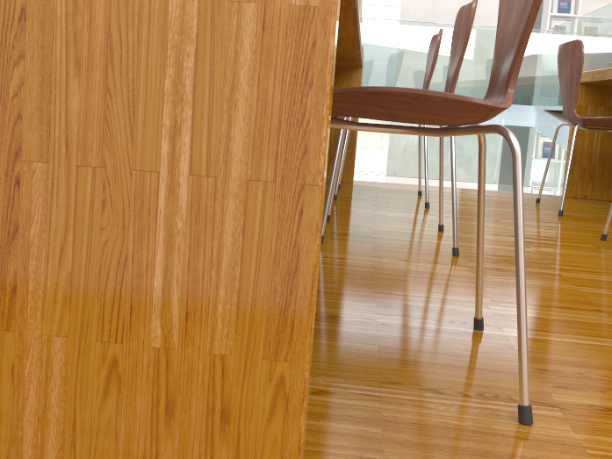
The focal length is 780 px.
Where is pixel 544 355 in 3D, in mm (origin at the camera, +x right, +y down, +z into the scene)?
(384, 202, 1286)

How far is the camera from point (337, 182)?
10.0 ft

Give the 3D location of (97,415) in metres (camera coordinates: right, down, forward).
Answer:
(-0.18, 0.16, 0.68)

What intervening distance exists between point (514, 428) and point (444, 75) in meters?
3.04

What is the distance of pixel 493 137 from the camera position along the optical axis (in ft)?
12.7

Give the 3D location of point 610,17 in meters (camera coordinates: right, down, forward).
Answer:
(2.29, -1.60, 5.87)

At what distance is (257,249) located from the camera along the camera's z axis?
0.65m

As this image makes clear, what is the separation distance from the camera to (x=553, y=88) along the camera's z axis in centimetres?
383

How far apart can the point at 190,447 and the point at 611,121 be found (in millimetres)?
2788

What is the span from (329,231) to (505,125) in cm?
187

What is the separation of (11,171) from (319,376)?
0.58m

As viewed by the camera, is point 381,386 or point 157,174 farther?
point 381,386

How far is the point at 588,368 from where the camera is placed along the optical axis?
1.24 m

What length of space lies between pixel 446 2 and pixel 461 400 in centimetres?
1313

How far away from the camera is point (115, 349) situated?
670mm

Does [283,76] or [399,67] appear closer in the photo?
[283,76]

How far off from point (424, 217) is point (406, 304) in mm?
1273

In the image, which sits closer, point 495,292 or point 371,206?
point 495,292

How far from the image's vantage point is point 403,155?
3.88 meters

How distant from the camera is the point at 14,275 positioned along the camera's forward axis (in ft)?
2.18

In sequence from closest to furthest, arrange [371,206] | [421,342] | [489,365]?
[489,365] → [421,342] → [371,206]

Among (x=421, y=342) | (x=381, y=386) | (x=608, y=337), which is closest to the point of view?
(x=381, y=386)

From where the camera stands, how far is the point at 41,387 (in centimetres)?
68
